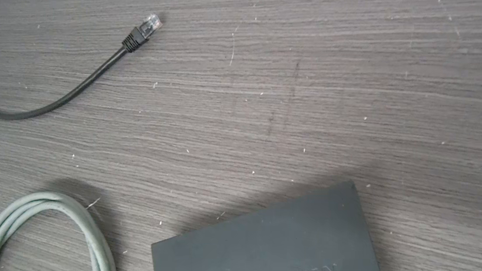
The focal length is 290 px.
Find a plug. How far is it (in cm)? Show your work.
Position in the image: (139, 36)
Opposite edges: (126, 48), (158, 17)
Apparent size = √((158 − 126)² + (48 − 17)²) = 45 px
True size ≈ 4.3 cm
Distance = focal length × true size / apparent size = 290 × 4.3 / 45 = 27.7 cm
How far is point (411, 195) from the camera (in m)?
0.199
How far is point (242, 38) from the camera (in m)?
0.262
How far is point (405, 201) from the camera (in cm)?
19.9
